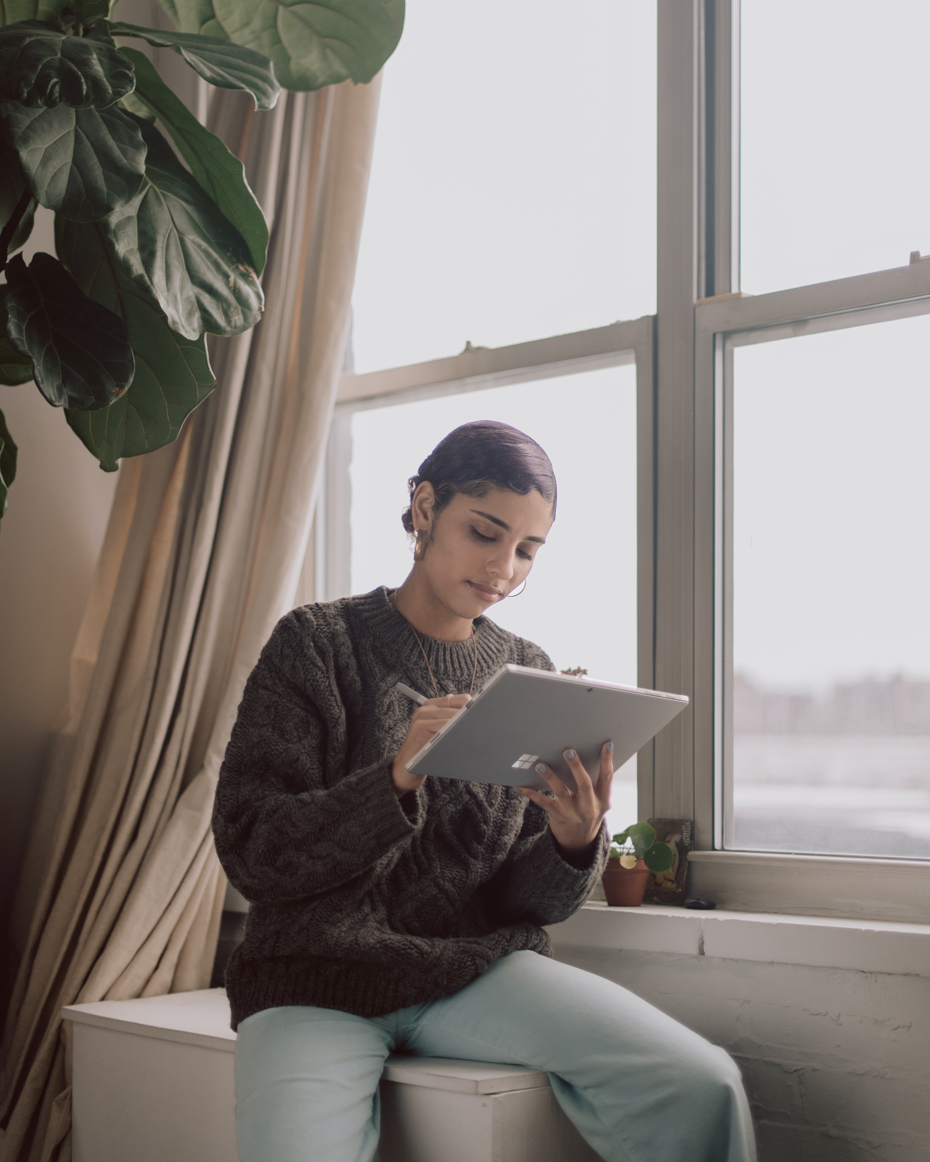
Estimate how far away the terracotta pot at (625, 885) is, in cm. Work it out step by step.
Endpoints: (617, 858), (617, 906)
Real size ≈ 7.4 cm
Size in the image = 906 - 858 = 48 px
Focal length ≈ 1040 px
Depth = focal length · real size / size in the image = 1040 · 7.4 / 48 = 160.3 cm
